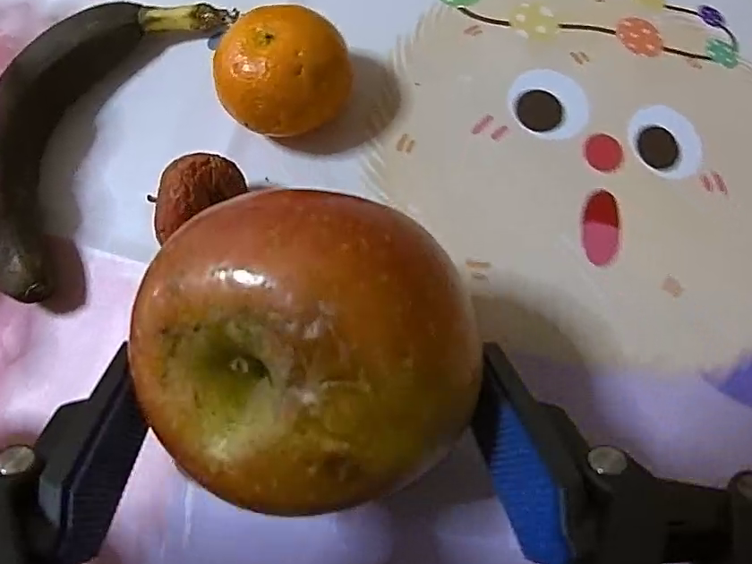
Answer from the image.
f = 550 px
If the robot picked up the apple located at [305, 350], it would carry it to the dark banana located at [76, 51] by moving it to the left in the frame.
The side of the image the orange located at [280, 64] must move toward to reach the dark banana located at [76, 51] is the left.
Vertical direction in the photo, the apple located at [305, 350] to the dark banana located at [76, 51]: up.
